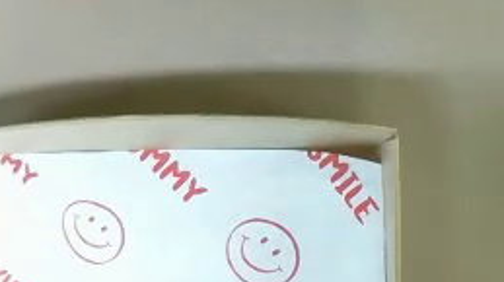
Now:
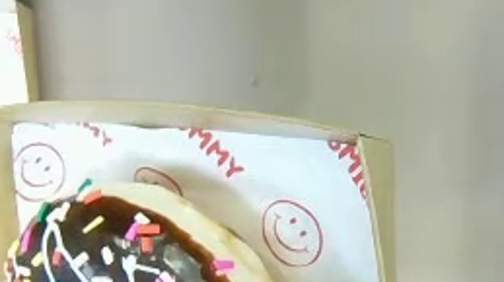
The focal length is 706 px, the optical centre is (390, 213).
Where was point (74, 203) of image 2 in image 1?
moved
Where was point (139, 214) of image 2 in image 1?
moved
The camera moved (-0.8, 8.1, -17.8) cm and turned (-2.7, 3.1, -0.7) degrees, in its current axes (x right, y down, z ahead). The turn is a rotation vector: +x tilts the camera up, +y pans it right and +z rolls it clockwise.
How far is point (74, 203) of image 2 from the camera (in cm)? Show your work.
In image 1: it moved, so can't triangulate
Depth by eye ≈ 14.6 cm
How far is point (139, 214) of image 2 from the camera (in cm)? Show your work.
In image 1: it moved, so can't triangulate
Depth by eye ≈ 14.2 cm
